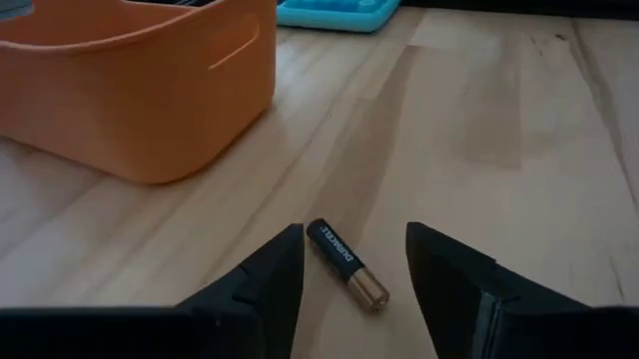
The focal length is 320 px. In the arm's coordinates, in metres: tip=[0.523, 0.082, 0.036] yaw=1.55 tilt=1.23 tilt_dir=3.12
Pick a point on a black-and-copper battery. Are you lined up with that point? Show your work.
Black-and-copper battery: at (366, 289)
Going straight down, the gripper lands at: (349, 267)
Gap right in the picture ≈ 0.006 m
Gap up in the picture ≈ -0.008 m
Picture right, in the arm's axes = (cos(yaw), sin(yaw)) = (cos(1.55), sin(1.55)) = (0.021, 1.000)
Picture up, in the arm's axes = (-sin(yaw), cos(yaw)) = (-1.000, 0.021)
Move = gap right × picture right + gap up × picture up = 0.006 × (0.021, 1.000) + (-0.008) × (-1.000, 0.021) = (0.008, 0.006) m
Target = tip + move = (0.523, 0.082) + (0.008, 0.006) = (0.531, 0.088) m
Distance to move = √(0.008² + 0.006²) = 0.010 m
Lined up (within 0.02 m)? 0.010 < 0.02, so yes
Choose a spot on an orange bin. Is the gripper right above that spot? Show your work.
Orange bin: at (138, 80)
Going straight down, the gripper lands at: (349, 267)
Gap right in the picture ≈ -0.079 m
Gap up in the picture ≈ 0.046 m
Picture right, in the arm's axes = (cos(yaw), sin(yaw)) = (cos(1.55), sin(1.55)) = (0.021, 1.000)
Picture up, in the arm's axes = (-sin(yaw), cos(yaw)) = (-1.000, 0.021)
Move = gap right × picture right + gap up × picture up = -0.079 × (0.021, 1.000) + 0.046 × (-1.000, 0.021) = (-0.048, -0.078) m
Target = tip + move = (0.523, 0.082) + (-0.048, -0.078) = (0.475, 0.004) m
Distance to move = √((-0.048)² + (-0.078)²) = 0.092 m
Lined up (within 0.02 m)? 0.092 ≥ 0.02, so no
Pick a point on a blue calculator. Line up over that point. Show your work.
Blue calculator: at (351, 15)
Going straight down, the gripper lands at: (349, 267)
Gap right in the picture ≈ 0.020 m
Gap up in the picture ≈ 0.261 m
Picture right, in the arm's axes = (cos(yaw), sin(yaw)) = (cos(1.55), sin(1.55)) = (0.021, 1.000)
Picture up, in the arm's axes = (-sin(yaw), cos(yaw)) = (-1.000, 0.021)
Move = gap right × picture right + gap up × picture up = 0.020 × (0.021, 1.000) + 0.261 × (-1.000, 0.021) = (-0.261, 0.025) m
Target = tip + move = (0.523, 0.082) + (-0.261, 0.025) = (0.262, 0.107) m
Distance to move = √((-0.261)² + 0.025²) = 0.262 m
Lined up before the move (within 0.02 m)? 0.262 ≥ 0.02, so no
